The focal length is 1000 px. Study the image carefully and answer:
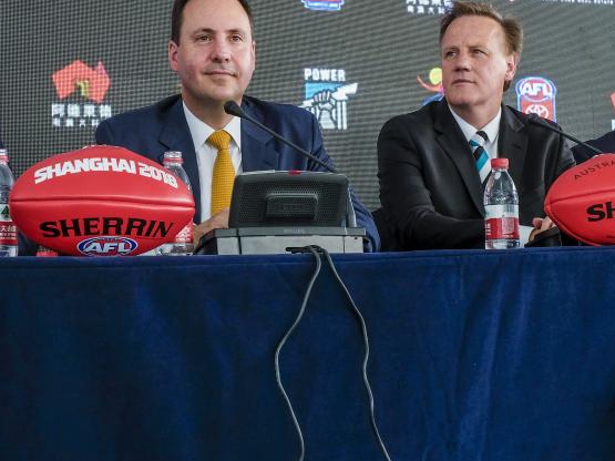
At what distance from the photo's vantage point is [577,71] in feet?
10.5

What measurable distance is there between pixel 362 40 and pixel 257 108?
93 centimetres

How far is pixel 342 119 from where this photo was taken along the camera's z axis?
9.79 feet

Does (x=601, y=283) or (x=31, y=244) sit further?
(x=31, y=244)

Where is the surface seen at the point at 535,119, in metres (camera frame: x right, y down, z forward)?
(0.50, -0.24, 2.17)

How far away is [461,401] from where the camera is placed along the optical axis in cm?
117

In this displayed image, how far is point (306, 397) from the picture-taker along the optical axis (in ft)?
3.65

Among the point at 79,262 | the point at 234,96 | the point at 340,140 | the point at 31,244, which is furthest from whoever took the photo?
the point at 340,140

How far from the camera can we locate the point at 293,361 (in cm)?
111

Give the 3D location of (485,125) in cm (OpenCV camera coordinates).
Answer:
(44, -26, 244)

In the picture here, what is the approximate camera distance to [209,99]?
82.0 inches

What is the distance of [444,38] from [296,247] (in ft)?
4.60

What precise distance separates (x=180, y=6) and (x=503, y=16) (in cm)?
133

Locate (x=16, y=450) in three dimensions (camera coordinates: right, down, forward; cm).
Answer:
(-29, 22, 102)

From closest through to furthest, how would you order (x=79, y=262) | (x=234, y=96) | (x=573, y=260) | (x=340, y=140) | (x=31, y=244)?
(x=79, y=262)
(x=573, y=260)
(x=31, y=244)
(x=234, y=96)
(x=340, y=140)

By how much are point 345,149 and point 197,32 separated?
98 centimetres

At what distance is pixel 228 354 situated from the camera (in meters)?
1.08

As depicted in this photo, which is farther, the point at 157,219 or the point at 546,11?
the point at 546,11

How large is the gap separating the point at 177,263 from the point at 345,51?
2020 mm

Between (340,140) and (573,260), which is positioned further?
(340,140)

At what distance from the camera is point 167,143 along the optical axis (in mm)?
2061

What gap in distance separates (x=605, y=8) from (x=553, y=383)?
2323 mm

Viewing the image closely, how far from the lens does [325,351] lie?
1.12 m
